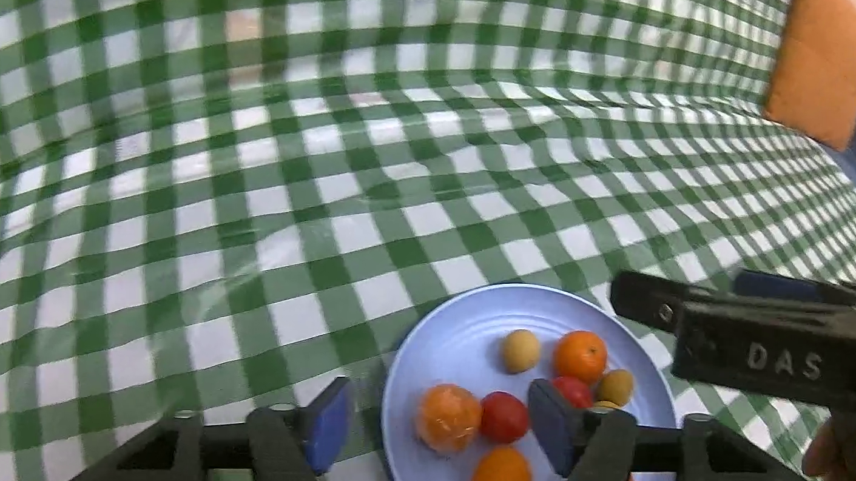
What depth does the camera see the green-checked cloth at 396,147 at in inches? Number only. 15.7
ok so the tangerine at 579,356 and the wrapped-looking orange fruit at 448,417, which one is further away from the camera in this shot tangerine
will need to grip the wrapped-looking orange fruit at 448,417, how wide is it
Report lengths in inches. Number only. 1.4
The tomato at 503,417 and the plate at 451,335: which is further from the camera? plate
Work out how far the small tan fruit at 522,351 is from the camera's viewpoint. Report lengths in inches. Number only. 10.9
